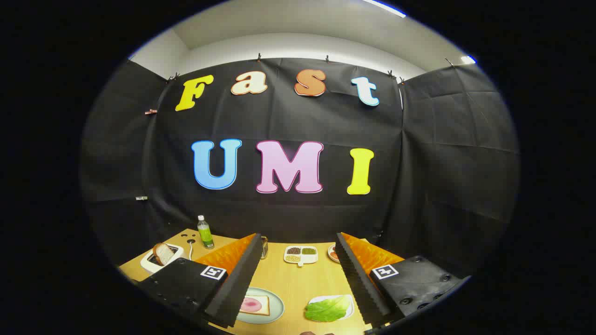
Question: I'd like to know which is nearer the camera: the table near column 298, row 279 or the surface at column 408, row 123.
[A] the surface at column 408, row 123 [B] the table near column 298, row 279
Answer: [B]

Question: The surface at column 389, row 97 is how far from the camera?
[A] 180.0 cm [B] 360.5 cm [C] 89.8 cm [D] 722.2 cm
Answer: [C]

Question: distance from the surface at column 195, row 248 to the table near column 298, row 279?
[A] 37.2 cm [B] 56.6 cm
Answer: [B]

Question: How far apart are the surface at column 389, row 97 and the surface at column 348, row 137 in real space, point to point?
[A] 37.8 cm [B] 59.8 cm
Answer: [B]

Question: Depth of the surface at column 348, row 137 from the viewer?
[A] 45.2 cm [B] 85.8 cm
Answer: [B]

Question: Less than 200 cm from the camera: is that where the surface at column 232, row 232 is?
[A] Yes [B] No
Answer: [A]

